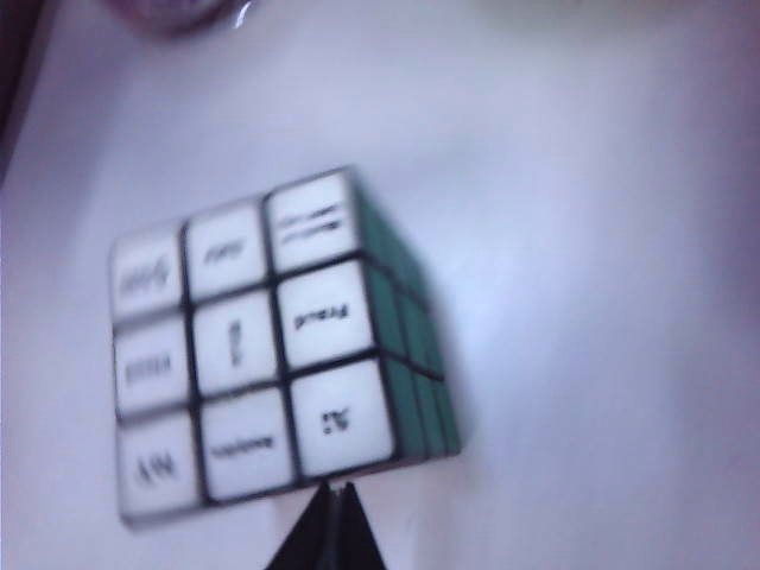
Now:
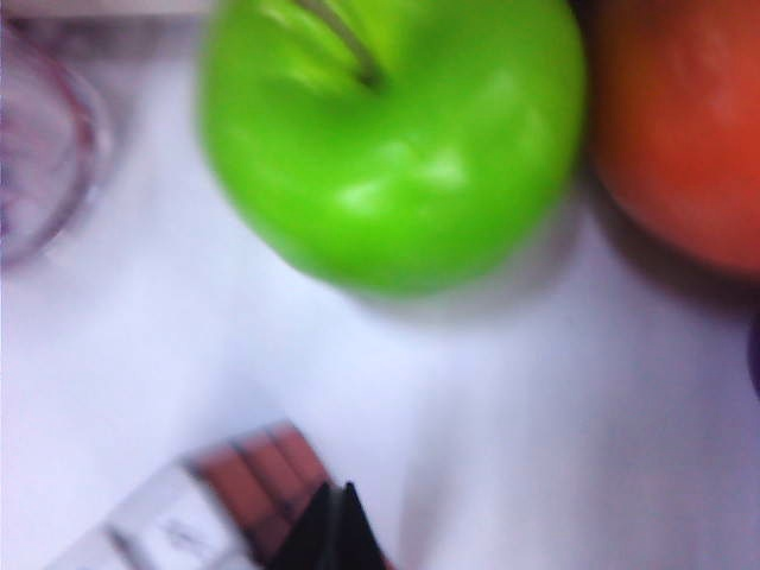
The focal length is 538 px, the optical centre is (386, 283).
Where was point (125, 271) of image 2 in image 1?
[290, 40]
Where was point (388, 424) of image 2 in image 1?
[532, 136]
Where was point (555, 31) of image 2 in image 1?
out of view
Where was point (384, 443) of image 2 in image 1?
[527, 153]
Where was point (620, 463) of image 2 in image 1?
out of view
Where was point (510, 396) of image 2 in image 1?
[659, 98]
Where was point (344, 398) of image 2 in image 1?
[489, 119]
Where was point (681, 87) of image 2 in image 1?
out of view
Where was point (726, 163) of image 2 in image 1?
out of view
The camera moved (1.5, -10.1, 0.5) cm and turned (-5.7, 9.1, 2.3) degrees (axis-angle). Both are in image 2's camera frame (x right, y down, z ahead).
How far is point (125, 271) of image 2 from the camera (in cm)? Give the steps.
Match in image 1: (290, 40)
Lens distortion: small
Without the rotation = (290, 40) rotated by (5.7, -9.1, -2.3) degrees = (179, -35)
Parallax in y = -35 - 271 = -306 px
Pixels from centre = -35 - 283 = -318 px
Depth = (focal length * move down - pixels from centre * move ahead) / parallax = (538 * (-10.1) - (-318) * 0.5) / (-306) = (-5433.8 - (-159)) / (-306) = -5274.8 / (-306) = 17.2 cm
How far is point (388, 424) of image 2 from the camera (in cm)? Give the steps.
Match in image 1: (532, 136)
Lens distortion: small
Without the rotation = (532, 136) rotated by (5.7, -9.1, -2.3) degrees = (440, 78)
Parallax in y = 78 - 424 = -346 px
Pixels from centre = 78 - 283 = -205 px
Depth = (focal length * move down - pixels from centre * move ahead) / parallax = (538 * (-10.1) - (-205) * 0.5) / (-346) = (-5433.8 - (-102.5)) / (-346) = -5331.3 / (-346) = 15.4 cm
